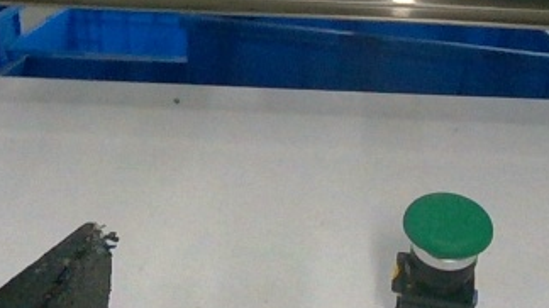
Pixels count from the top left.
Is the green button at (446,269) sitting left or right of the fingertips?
right
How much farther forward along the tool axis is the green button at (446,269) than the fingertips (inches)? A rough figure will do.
6 in
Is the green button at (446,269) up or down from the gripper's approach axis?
down
